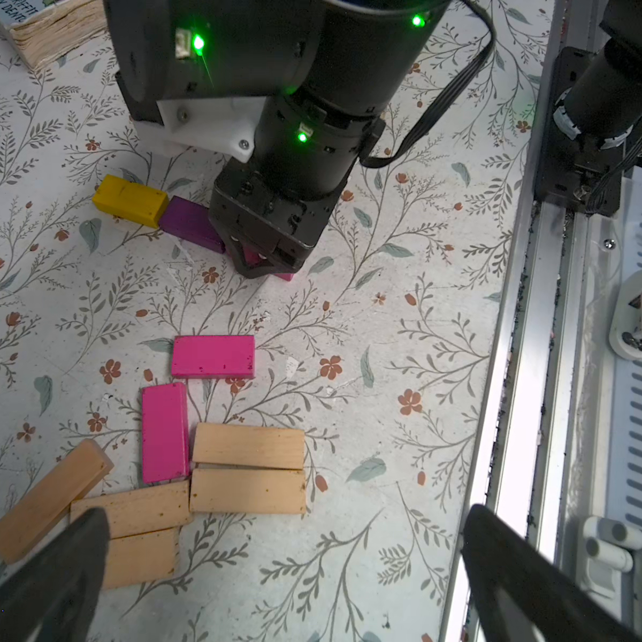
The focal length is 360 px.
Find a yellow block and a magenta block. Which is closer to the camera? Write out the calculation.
Yellow block: at (124, 199), depth ≈ 31.0 cm
Magenta block: at (163, 399), depth ≈ 25.4 cm
Comparison: 25.4 < 31.0
Closer to the camera: magenta block
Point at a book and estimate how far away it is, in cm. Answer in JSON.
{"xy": [45, 28], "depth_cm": 36.3}
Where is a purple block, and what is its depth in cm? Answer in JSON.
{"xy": [184, 221], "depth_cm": 30.4}
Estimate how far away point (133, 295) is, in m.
0.295
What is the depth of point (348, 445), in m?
0.258
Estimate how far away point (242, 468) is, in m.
0.244
